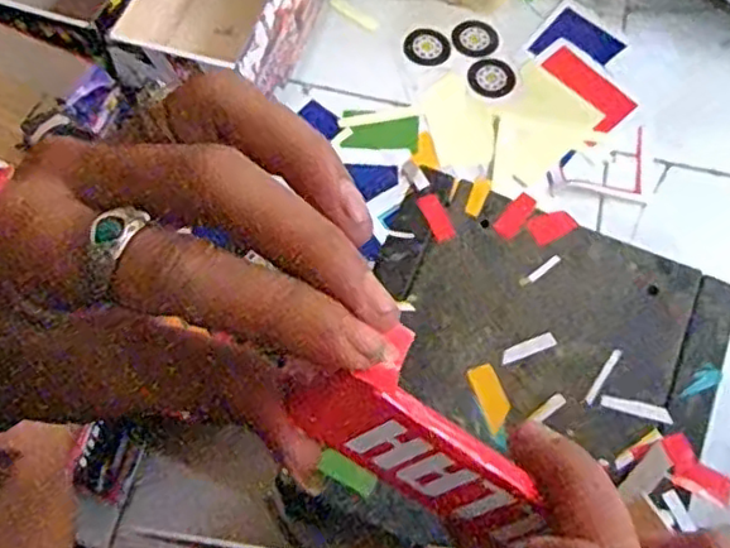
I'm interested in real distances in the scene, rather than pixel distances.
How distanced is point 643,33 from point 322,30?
398 mm

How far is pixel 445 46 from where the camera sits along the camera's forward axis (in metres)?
0.918

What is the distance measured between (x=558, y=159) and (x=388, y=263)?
0.353 m

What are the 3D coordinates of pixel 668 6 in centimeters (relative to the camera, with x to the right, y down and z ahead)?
(38.1, -33.5, 95.5)

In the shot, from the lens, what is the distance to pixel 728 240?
0.838 meters

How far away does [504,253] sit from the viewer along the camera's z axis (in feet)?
1.970

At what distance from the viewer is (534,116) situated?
882 millimetres

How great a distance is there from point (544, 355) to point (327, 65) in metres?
0.502

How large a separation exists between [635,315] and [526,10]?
515 mm

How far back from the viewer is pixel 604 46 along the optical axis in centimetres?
93.3

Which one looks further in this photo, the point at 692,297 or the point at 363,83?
the point at 363,83

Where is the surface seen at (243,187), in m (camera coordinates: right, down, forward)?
(-0.029, -0.020, 0.179)

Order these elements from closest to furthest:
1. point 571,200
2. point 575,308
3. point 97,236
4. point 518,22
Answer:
point 97,236
point 575,308
point 571,200
point 518,22

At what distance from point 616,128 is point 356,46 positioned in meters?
0.324

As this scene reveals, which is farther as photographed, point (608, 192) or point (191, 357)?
point (608, 192)

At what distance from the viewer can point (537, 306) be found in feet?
1.913

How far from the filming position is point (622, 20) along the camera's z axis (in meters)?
0.952

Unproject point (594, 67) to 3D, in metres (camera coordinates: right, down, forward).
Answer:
(0.275, -0.248, 0.913)

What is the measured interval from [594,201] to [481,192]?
0.270 metres

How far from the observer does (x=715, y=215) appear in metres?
0.849

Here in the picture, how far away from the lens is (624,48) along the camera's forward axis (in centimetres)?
93.3

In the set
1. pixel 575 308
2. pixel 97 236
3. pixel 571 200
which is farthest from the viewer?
pixel 571 200
